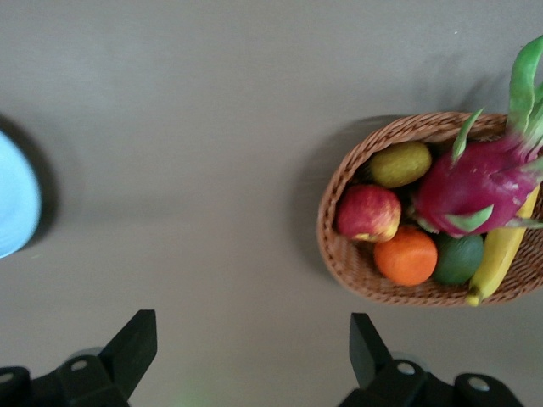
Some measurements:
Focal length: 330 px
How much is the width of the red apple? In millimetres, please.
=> 70 millimeters
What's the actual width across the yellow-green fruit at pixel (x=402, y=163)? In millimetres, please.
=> 46 millimeters
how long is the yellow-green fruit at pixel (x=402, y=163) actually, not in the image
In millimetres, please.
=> 64 millimeters
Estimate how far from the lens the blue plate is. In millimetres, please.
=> 400 millimeters
